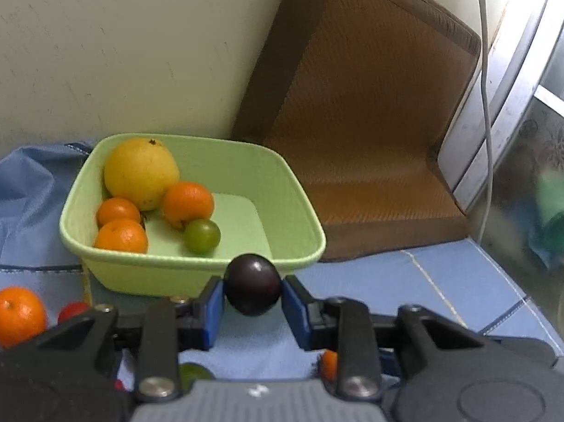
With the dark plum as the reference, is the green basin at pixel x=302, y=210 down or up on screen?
up
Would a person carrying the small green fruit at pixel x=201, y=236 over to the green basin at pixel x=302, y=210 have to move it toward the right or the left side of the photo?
right
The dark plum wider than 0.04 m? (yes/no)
no
